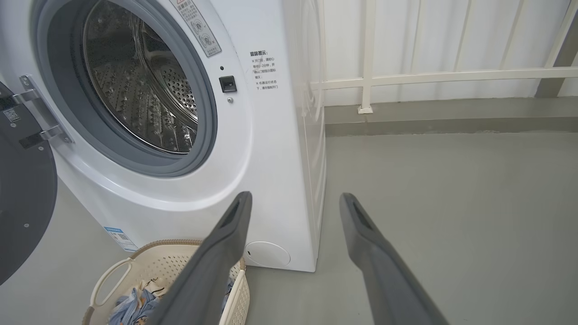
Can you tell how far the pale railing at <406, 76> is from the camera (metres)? Its depth is about 1.01 metres.
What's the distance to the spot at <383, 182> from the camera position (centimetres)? That's 77 centimetres.
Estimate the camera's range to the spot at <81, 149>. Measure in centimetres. Somewhere near 45 centimetres.
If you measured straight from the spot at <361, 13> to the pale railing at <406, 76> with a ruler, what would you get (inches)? Straight line: 13 inches.
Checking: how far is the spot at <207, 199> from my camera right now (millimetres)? Roughly 449 millimetres.
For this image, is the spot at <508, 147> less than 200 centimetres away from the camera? Yep.
